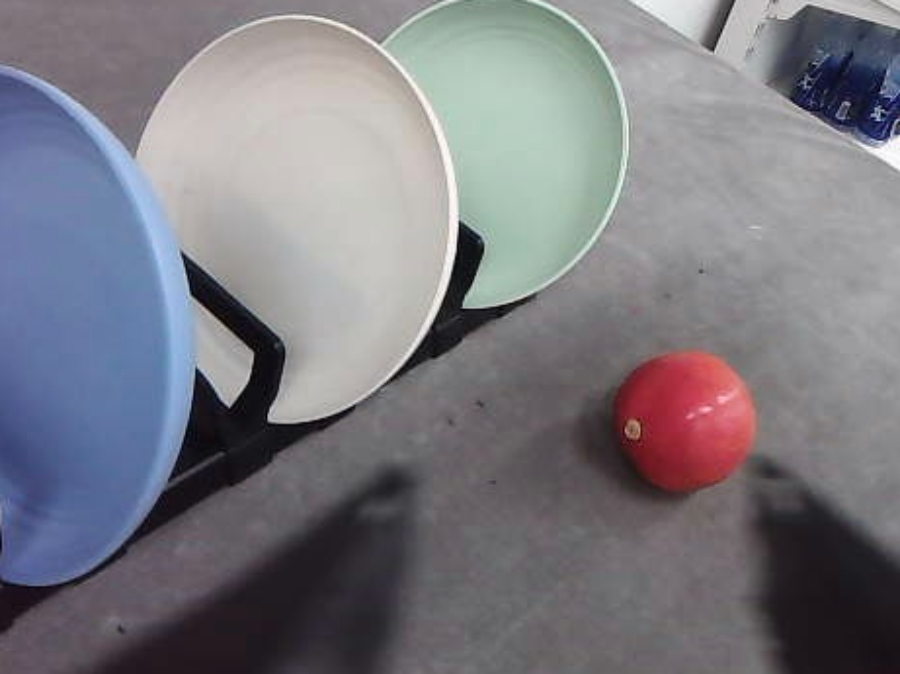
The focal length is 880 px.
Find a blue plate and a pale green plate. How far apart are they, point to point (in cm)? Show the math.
Blue plate: pixel (61, 294), depth ≈ 36.0 cm
Pale green plate: pixel (522, 88), depth ≈ 57.7 cm
Difference in the image plane ≈ 21.4 cm
Depth difference = 57.7 - 36.0 = 21.7 cm
Straight-line distance = √(difference in the image plane² + depth difference²) = √(21.4² + 21.7²) = 30.5 cm
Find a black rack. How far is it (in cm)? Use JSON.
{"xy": [231, 442], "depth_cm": 43.2}
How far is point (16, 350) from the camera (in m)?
0.379
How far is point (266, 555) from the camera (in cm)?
41.8
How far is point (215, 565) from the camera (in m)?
0.408
